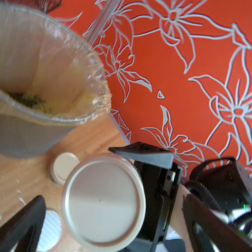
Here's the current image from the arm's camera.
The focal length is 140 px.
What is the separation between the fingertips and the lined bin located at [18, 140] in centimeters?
32 cm
